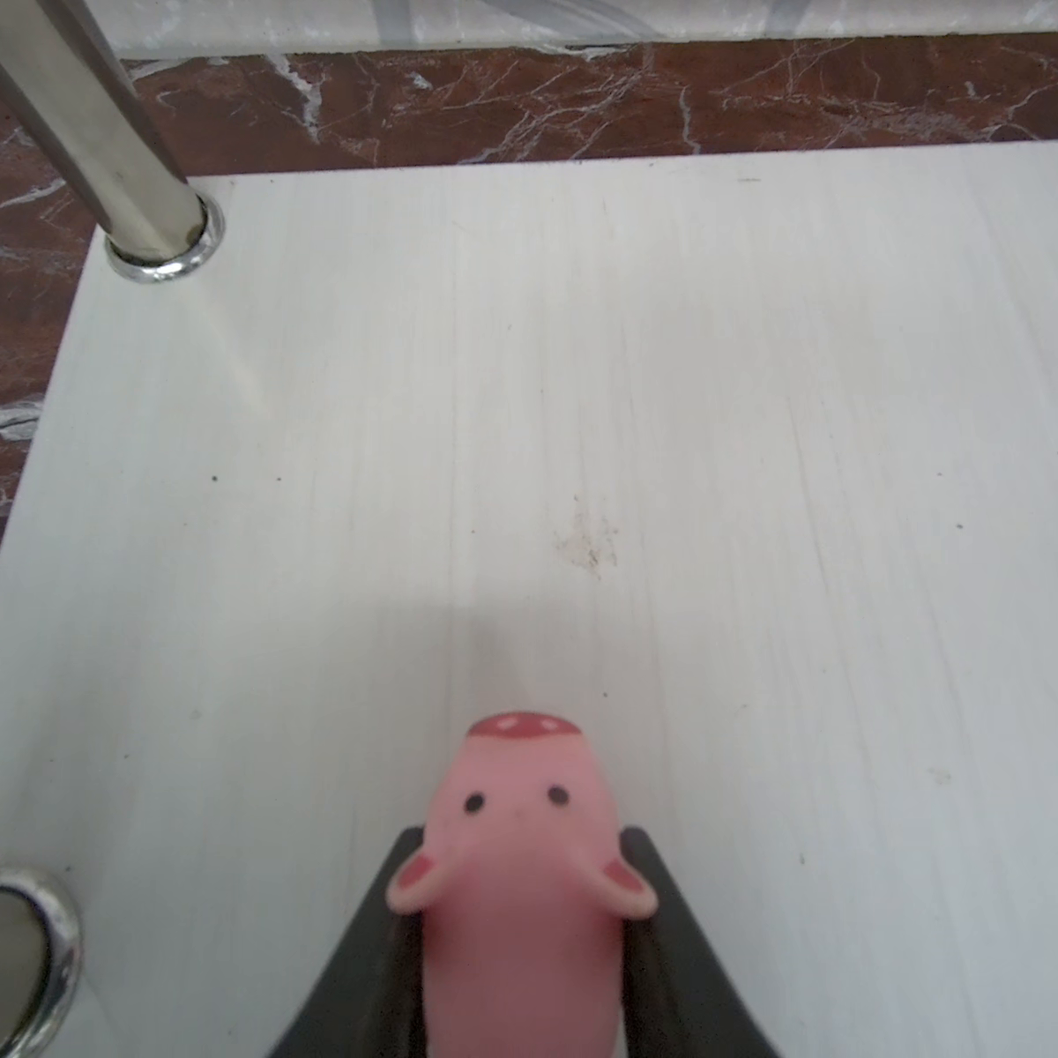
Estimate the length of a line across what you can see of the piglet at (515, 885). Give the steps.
Real size ≈ 3.4 cm
Opposite edges: (390, 885), (649, 885)
Size in the image = 649 − 390 = 259 px
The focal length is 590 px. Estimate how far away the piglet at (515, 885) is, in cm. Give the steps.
Distance from the camera = focal length × real size / size in the image = 590 × 3.4 / 259 = 7.7 cm
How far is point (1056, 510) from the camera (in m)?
0.130
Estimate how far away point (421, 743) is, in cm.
11.5
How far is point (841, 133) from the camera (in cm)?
26.4
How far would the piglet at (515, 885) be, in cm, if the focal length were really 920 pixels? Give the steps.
Distance from the camera = focal length × real size / size in the image = 920 × 3.4 / 259 = 12.1 cm
